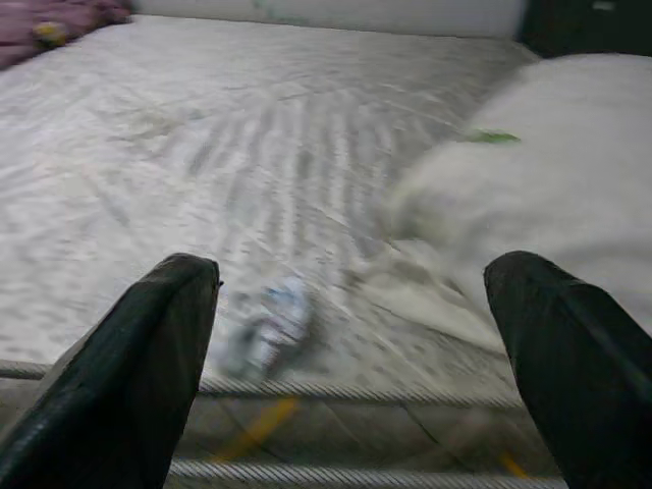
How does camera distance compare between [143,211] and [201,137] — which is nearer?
[143,211]

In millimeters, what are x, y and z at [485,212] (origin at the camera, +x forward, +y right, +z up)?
(331, 128, 24)

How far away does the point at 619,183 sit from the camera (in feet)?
0.981

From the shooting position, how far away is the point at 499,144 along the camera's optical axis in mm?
357

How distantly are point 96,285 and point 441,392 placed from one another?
1.041 feet

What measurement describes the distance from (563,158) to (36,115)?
0.769 m

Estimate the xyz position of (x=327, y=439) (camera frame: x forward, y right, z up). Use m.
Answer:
(0.313, 0.001, -0.150)

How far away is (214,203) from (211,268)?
42.1 centimetres

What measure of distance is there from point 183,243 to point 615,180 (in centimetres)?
38.9

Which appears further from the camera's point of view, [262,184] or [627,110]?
[262,184]

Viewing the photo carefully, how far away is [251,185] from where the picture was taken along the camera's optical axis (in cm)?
53.4

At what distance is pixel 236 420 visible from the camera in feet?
1.011

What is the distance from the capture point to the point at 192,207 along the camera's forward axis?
490 millimetres

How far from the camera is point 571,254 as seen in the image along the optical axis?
29.3 centimetres

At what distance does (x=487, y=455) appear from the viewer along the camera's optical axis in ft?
1.034

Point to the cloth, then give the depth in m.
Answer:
(267, 325), 0.319 m

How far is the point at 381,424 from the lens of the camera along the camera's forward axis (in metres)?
0.309

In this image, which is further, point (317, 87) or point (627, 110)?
point (317, 87)
